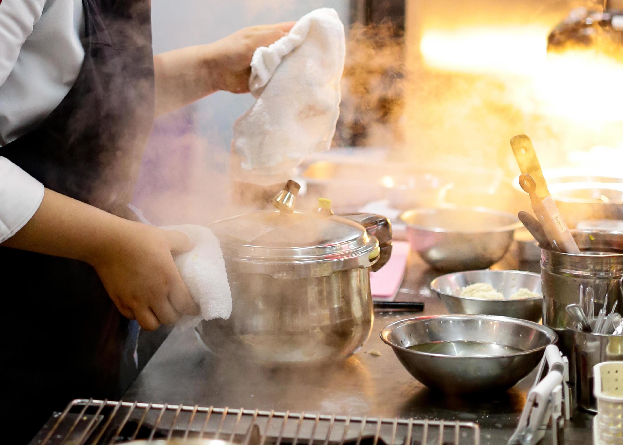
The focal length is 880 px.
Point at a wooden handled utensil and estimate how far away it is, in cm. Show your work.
Position in the image: (541, 196)
Edges: (515, 136), (569, 253)
Apparent size = √((569 − 515)² + (253 − 136)²) = 129 px
Real size ≈ 18.1 cm
Depth = focal length × real size / apparent size = 880 × 18.1 / 129 = 123.5 cm
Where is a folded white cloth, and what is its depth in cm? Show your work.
Position in the image: (291, 100)
Edges: (255, 182), (330, 9)
Apparent size = √((330 − 255)² + (182 − 9)²) = 189 px
Real size ≈ 28.8 cm
Depth = focal length × real size / apparent size = 880 × 28.8 / 189 = 134.1 cm
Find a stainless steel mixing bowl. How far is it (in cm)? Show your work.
Position in the image: (470, 369)
Edges: (383, 341), (554, 342)
Apparent size = √((554 − 383)² + (342 − 341)²) = 171 px
Real size ≈ 22.8 cm
Depth = focal length × real size / apparent size = 880 × 22.8 / 171 = 117.3 cm
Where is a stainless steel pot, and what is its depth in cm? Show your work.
Position in the image: (298, 284)
Edges: (217, 353), (371, 215)
Apparent size = √((371 − 217)² + (353 − 215)²) = 207 px
Real size ≈ 28.1 cm
Depth = focal length × real size / apparent size = 880 × 28.1 / 207 = 119.5 cm
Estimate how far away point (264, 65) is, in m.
1.32
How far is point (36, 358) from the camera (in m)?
1.15
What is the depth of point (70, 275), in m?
1.18
